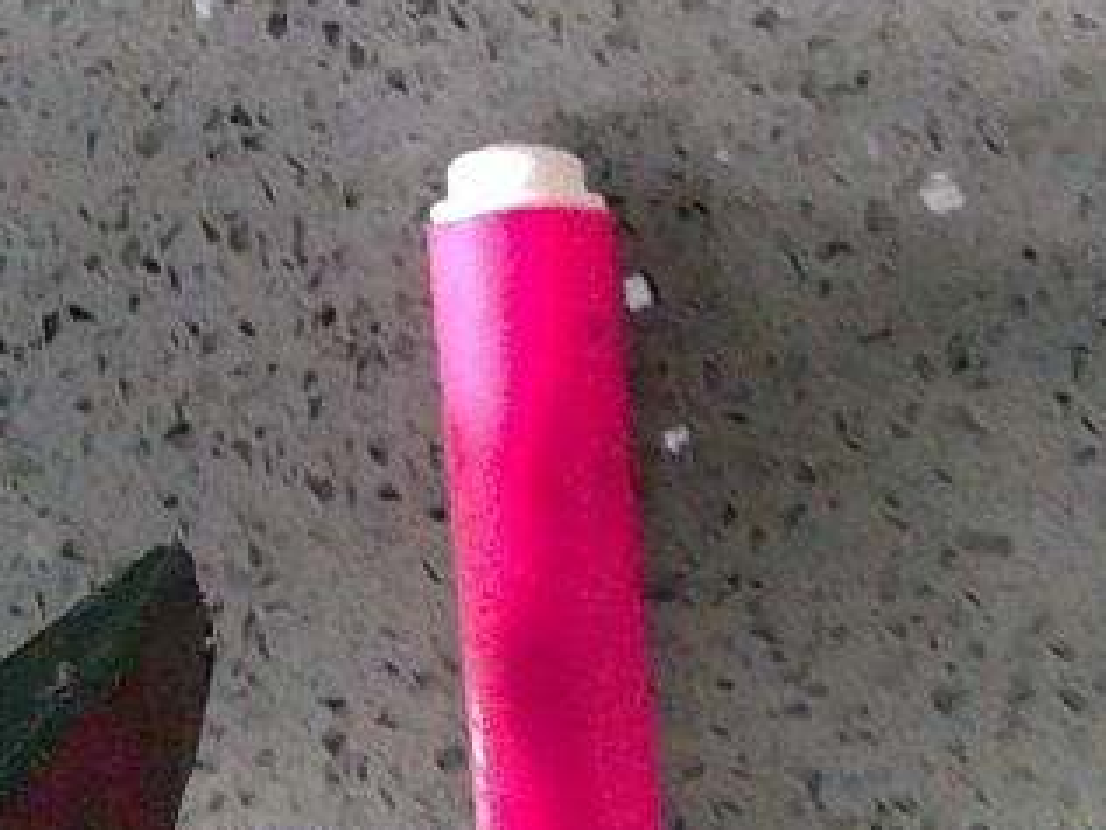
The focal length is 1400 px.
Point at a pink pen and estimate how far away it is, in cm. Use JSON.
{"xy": [558, 758], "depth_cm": 11.2}
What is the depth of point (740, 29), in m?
0.125
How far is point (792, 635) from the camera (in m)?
0.124
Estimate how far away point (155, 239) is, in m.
0.128
